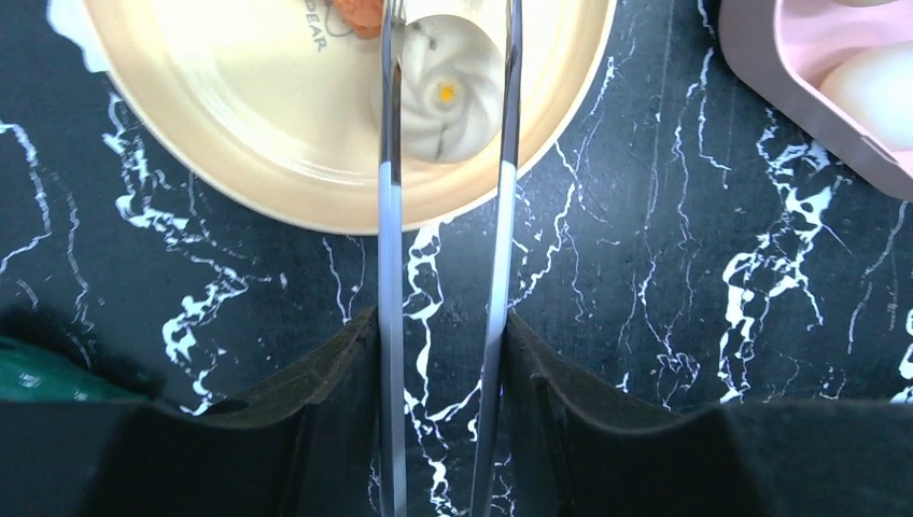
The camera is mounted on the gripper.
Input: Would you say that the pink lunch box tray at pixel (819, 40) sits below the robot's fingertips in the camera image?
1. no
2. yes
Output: 1
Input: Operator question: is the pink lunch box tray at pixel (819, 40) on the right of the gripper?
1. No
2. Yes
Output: 2
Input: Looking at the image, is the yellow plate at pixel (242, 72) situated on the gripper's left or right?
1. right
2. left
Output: 2
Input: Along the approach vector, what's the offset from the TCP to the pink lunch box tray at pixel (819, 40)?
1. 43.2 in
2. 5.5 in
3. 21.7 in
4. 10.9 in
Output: 2
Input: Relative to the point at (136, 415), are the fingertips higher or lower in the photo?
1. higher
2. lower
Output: 1
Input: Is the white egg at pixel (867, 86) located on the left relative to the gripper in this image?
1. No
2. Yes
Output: 1
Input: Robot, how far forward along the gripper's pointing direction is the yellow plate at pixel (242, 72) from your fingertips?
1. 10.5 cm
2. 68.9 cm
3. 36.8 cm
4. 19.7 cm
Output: 1
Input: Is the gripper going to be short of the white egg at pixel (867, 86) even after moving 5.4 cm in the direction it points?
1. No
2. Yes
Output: 2
